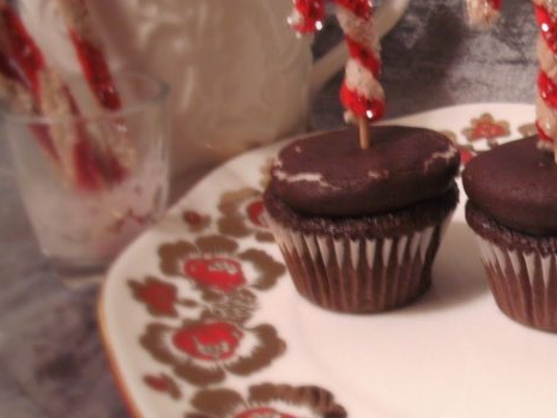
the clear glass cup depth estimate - 35.8 centimeters
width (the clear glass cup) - 4.4 centimeters
